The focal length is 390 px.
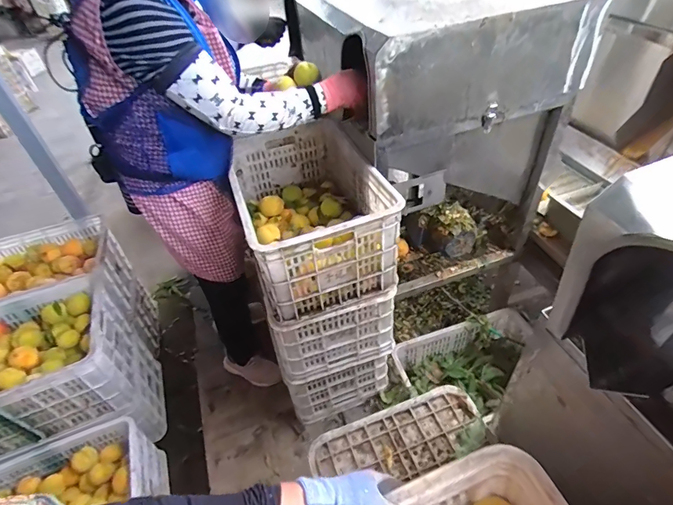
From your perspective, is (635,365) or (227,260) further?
(227,260)

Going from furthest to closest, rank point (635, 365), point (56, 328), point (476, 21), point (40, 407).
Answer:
1. point (56, 328)
2. point (40, 407)
3. point (476, 21)
4. point (635, 365)

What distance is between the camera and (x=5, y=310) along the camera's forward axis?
112.2 centimetres

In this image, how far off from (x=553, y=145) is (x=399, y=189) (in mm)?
488

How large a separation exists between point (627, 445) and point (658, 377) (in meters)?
0.359

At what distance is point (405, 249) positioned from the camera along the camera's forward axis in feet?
4.986

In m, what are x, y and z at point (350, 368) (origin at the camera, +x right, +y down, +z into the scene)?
(0.045, 0.372, 1.233)

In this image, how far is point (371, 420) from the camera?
0.798 metres

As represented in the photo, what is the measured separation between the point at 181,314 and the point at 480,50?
66.97 inches

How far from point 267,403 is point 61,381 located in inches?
25.75

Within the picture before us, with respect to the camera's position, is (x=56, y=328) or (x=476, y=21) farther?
(x=56, y=328)

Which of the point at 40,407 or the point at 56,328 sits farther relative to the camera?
the point at 56,328

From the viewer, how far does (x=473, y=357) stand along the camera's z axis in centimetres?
154.2

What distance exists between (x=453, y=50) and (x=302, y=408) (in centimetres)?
112.0

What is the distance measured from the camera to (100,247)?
4.753 feet

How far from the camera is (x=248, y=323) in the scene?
166.6 centimetres

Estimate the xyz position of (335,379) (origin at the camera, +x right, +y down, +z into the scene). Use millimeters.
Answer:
(-3, 407, 1237)

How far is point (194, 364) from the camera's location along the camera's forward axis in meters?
1.733

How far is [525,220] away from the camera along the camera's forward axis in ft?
4.490

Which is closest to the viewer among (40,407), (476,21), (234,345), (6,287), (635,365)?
(635,365)

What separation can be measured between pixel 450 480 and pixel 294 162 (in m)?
1.045

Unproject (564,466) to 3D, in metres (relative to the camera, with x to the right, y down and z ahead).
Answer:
(0.444, 0.417, 0.751)

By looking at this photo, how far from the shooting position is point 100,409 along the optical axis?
1.132 m
